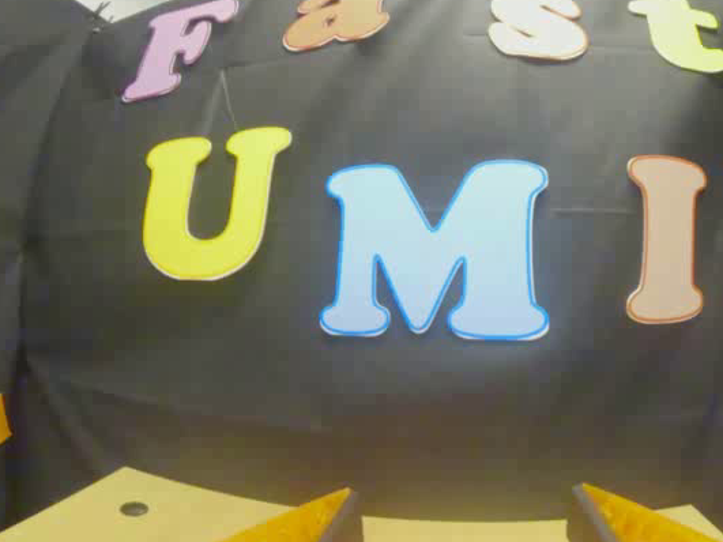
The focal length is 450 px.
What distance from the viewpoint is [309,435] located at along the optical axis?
2.231 ft

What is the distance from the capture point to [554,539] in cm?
50.5

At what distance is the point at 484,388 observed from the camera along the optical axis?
0.62 metres

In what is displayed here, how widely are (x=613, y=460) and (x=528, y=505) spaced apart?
165mm

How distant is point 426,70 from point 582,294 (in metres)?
0.56

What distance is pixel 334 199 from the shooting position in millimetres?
740

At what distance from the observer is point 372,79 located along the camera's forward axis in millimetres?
781

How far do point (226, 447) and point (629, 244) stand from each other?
2.643ft

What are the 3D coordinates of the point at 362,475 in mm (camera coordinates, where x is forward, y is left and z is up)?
(649, 13, -378)

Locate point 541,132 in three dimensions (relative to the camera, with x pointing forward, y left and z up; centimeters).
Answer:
(68.2, -29.8, 28.2)

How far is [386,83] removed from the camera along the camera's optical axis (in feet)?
2.54

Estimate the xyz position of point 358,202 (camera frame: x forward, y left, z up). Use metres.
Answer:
(0.723, 0.007, 0.129)

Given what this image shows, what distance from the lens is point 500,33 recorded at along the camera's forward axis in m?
0.76

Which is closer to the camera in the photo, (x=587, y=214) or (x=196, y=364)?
(x=587, y=214)

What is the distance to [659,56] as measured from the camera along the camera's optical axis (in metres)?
0.67

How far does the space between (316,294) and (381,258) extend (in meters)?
0.13

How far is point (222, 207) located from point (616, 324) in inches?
28.43

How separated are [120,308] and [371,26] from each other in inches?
32.82

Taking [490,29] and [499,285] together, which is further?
[490,29]

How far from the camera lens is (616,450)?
554mm
